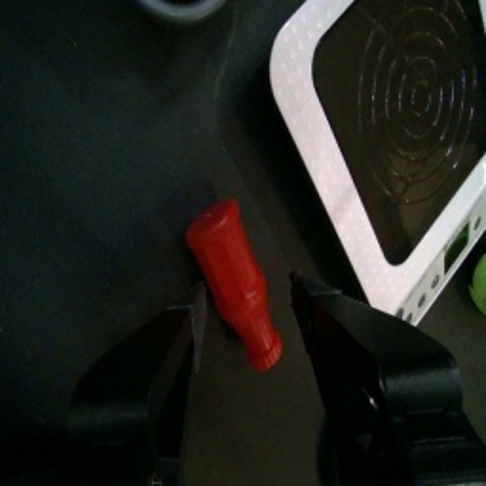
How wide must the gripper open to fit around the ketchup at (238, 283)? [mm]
26 millimeters

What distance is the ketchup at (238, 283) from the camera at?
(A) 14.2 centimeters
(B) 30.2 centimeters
(A) 14.2 centimeters

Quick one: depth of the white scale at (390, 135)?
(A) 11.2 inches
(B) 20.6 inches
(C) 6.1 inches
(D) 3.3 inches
(C) 6.1 inches

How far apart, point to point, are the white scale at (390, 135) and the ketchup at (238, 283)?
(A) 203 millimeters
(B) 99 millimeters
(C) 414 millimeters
(B) 99 millimeters

